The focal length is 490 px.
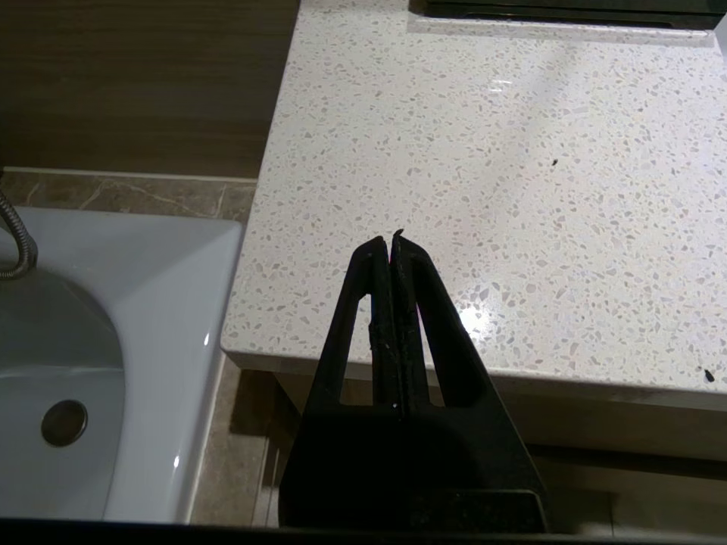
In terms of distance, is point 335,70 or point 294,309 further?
point 335,70

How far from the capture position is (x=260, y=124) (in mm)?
547

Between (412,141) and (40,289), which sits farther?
(40,289)

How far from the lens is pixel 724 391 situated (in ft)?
0.820

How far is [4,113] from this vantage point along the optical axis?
1.857 ft

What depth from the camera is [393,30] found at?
384 millimetres

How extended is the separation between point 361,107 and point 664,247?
0.212m

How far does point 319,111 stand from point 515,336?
202mm

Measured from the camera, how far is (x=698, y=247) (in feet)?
0.939

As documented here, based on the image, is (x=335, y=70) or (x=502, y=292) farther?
(x=335, y=70)

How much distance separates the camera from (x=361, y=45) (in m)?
0.378

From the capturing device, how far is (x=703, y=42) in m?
0.367

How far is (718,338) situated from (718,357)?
11mm

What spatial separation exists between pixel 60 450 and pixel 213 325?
0.544 m

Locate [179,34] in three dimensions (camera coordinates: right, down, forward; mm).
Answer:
(-171, -222, 450)

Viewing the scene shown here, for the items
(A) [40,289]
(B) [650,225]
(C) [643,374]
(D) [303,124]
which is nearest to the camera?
(C) [643,374]

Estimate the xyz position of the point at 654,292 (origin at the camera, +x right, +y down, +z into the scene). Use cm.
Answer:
(16.1, 1.1, 27.5)

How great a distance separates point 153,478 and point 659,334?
435 mm

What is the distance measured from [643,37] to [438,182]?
20.9 cm

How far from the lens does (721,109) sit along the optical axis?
0.336 m

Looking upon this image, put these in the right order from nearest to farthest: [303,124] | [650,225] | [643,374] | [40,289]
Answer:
[643,374] → [650,225] → [303,124] → [40,289]

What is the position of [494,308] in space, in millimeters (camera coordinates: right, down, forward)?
(72, 20, 275)

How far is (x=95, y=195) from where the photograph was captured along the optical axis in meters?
0.636
